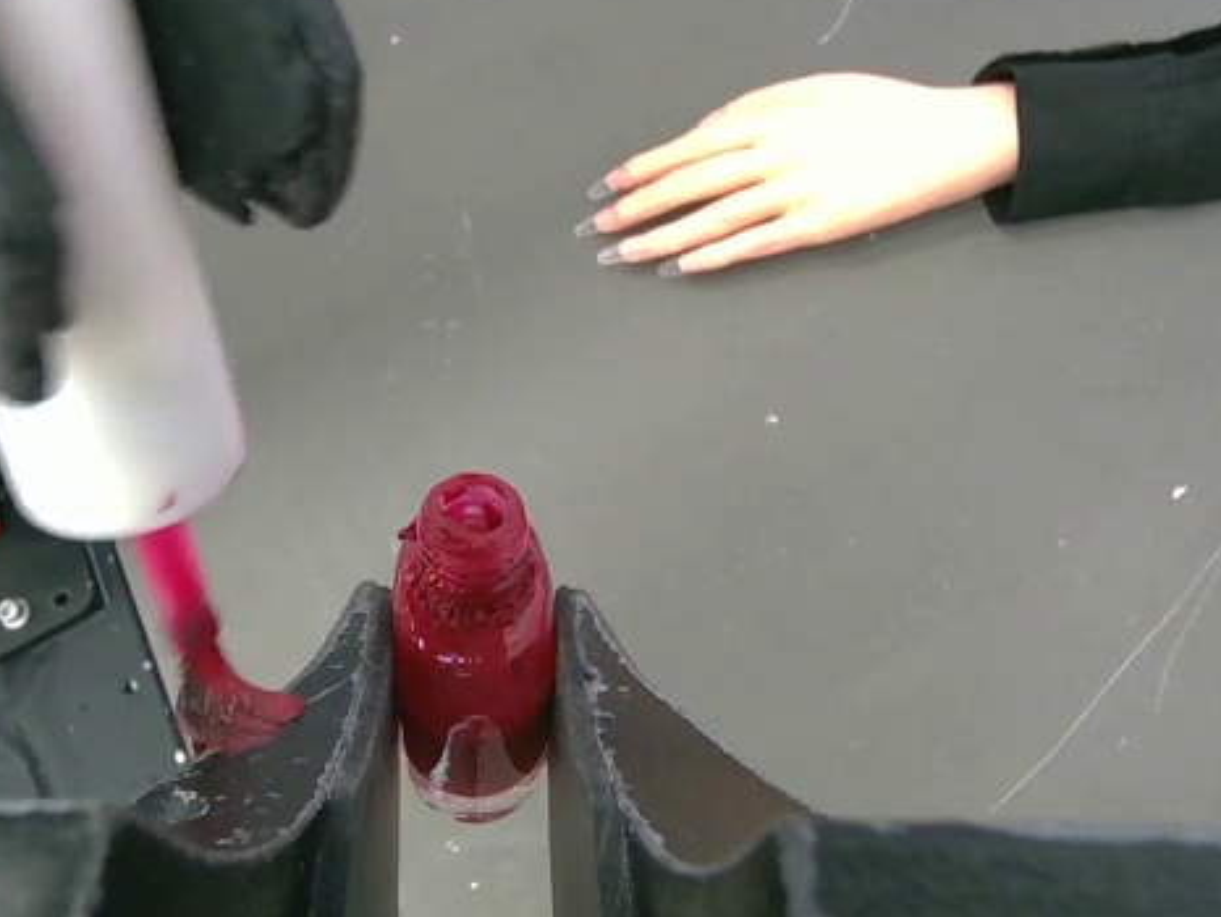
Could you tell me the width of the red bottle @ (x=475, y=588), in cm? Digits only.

1.8

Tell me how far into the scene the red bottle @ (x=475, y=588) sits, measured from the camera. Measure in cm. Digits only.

11.2

